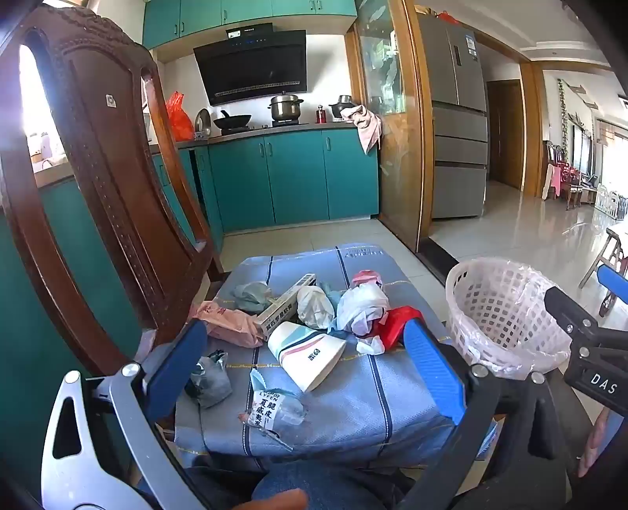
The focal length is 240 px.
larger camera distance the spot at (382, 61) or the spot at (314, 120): the spot at (314, 120)
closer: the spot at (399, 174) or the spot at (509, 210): the spot at (399, 174)
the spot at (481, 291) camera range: 1.3 feet
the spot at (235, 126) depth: 5.5 feet
